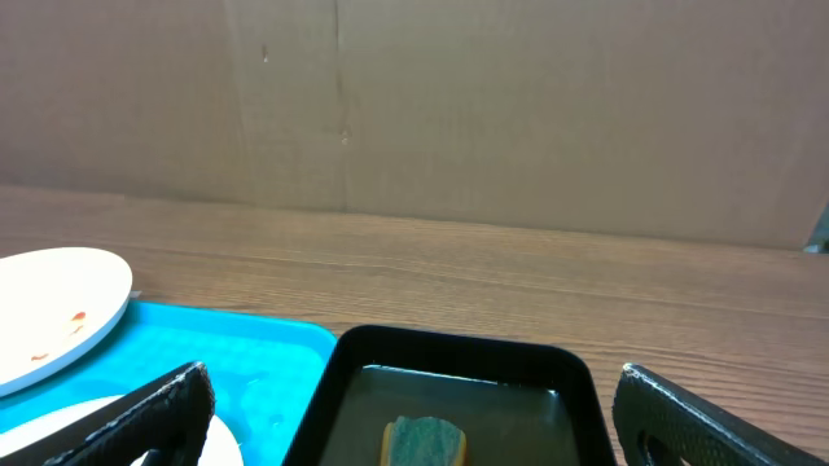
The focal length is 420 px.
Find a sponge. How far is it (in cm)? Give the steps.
Pixel: (424, 442)
Endpoints: (382, 441), (465, 441)
Size in pixels = 465 - 382 = 83 px
Real size ≈ 5.1 cm
Distance from the camera = focal length · real size / size in pixels = 420 · 5.1 / 83 = 25.8 cm
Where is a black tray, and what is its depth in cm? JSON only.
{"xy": [508, 388], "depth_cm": 33.2}
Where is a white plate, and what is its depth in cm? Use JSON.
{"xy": [65, 284], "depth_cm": 41.1}
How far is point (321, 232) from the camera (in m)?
0.59
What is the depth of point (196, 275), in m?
0.48
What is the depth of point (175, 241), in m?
0.55
